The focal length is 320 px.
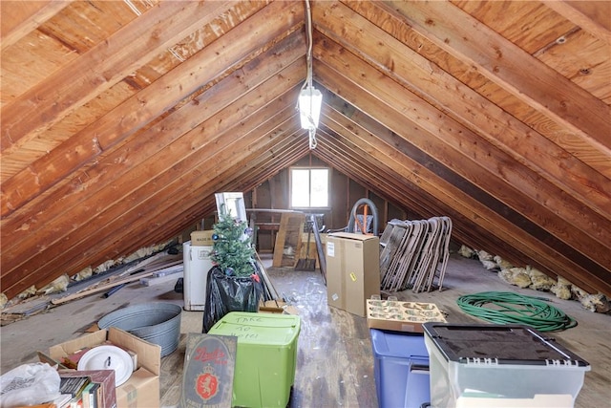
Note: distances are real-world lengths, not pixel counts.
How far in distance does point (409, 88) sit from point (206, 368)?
2.32 metres

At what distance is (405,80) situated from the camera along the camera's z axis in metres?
2.05

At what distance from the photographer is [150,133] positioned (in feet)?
7.80

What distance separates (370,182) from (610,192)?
5.24 m

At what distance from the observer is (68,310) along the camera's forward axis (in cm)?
373

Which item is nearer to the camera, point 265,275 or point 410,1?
point 410,1

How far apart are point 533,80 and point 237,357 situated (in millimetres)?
2073

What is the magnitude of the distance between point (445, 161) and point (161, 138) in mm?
2352

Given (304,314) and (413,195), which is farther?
(413,195)

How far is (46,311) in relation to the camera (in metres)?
3.66

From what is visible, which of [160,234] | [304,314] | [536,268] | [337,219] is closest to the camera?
[304,314]

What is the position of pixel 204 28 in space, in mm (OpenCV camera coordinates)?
(-563, -981, 1800)

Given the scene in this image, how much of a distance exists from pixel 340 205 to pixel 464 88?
622 centimetres

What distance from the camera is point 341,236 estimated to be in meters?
3.72

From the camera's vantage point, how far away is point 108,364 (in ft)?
6.08

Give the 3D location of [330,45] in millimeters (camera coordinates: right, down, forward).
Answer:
(195, -1223, 2486)

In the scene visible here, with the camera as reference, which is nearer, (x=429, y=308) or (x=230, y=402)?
(x=230, y=402)

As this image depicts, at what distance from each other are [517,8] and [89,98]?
183 cm

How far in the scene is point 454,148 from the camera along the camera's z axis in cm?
254

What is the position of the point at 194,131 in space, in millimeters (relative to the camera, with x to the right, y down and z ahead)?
(-945, -617, 2738)

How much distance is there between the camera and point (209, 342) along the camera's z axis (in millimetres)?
1919

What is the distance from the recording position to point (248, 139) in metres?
3.70

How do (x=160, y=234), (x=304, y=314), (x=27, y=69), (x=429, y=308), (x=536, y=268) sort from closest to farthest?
(x=27, y=69), (x=429, y=308), (x=304, y=314), (x=536, y=268), (x=160, y=234)
